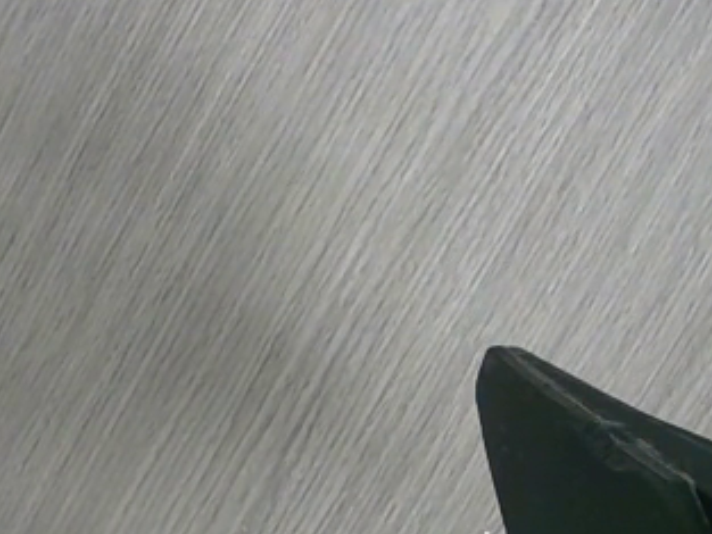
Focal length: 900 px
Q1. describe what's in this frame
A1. A dark, pointed piece, likely a gripper finger, juts in from the bottom right over an otherwise empty grey surface with fine diagonal streaks.

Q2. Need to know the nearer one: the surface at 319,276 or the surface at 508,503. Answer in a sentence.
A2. The surface at 508,503 is closer to the camera.

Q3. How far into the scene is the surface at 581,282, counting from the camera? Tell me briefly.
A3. Roughly 28.3 centimetres.

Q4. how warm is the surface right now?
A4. Can't tell from a photo.

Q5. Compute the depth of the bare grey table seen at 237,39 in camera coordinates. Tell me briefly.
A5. Close to 25.9 centimetres.

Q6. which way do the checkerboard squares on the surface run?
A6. There are no checkerboard squares; the surface has fine diagonal streaks.

